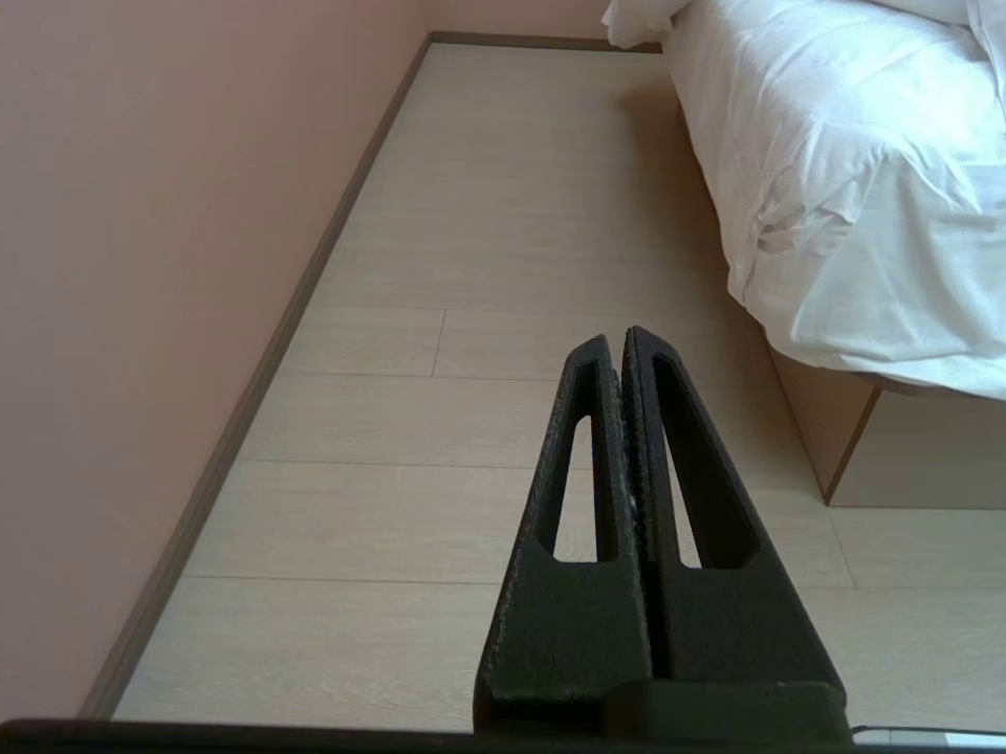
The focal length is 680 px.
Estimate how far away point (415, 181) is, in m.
1.694
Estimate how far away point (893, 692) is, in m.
0.778
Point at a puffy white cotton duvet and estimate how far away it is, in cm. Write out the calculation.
Pixel: (969, 260)
Edge pixels: (916, 381), (979, 46)
Apparent size = √((979 − 916)² + (381 − 46)²) = 341 px
Physical size ≈ 35.7 cm
Depth = focal length × physical size / apparent size = 680 × 35.7 / 341 = 71.2 cm
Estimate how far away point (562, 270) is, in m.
1.418
